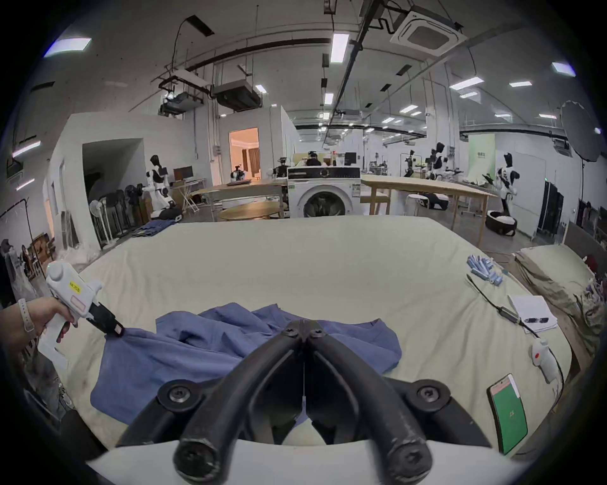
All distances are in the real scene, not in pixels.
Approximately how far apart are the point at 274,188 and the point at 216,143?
559.1 cm

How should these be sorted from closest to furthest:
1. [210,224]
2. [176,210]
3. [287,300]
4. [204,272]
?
1. [287,300]
2. [204,272]
3. [210,224]
4. [176,210]

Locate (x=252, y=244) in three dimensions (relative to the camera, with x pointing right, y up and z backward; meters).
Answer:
(-0.204, -0.007, -0.701)

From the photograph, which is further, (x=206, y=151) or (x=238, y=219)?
(x=206, y=151)

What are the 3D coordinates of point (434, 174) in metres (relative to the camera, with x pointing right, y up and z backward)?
(3.000, 1.561, -3.223)

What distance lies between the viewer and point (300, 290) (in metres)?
0.431

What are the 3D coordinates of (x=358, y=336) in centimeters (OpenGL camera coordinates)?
(9.3, -15.9, -27.1)

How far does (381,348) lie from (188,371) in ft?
1.036

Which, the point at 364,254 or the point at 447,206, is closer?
the point at 364,254

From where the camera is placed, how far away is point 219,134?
5297 millimetres

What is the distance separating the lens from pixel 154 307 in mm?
345

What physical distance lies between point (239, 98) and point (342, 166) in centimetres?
500.0

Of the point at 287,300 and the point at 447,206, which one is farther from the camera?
the point at 447,206

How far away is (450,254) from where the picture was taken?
1.758ft

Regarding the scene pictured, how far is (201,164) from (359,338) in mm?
6629

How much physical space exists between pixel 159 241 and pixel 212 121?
622.0cm

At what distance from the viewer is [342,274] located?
485 mm

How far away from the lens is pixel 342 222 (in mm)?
920

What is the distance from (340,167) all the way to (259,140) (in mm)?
5467

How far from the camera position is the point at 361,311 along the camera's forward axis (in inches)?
13.86

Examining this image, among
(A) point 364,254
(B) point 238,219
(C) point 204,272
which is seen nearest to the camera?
(C) point 204,272

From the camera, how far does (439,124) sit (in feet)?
13.209

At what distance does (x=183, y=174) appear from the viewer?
4390 millimetres
